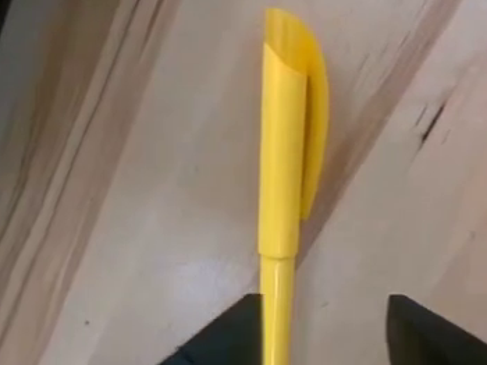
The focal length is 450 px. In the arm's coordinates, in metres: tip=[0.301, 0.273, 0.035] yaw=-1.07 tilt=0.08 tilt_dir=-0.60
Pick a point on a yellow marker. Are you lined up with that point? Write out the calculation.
Yellow marker: pixel (295, 81)
Where the gripper would land: (316, 268)
Offset right in the image ≈ -0.007 m
Offset up in the image ≈ 0.055 m
Image right, in the arm's axes = (cos(yaw), sin(yaw)) = (cos(-1.07), sin(-1.07)) = (0.480, -0.877)
Image up, in the arm's axes = (-sin(yaw), cos(yaw)) = (0.877, 0.480)
Move = offset right × image right + offset up × image up = -0.007 × (0.480, -0.877) + 0.055 × (0.877, 0.480) = (0.045, 0.033) m
Goal = tip + move = (0.301, 0.273) + (0.045, 0.033) = (0.346, 0.306) m
Distance to move = √(0.045² + 0.033²) = 0.056 m
Lined up (within 0.02 m)? 0.056 ≥ 0.02, so no
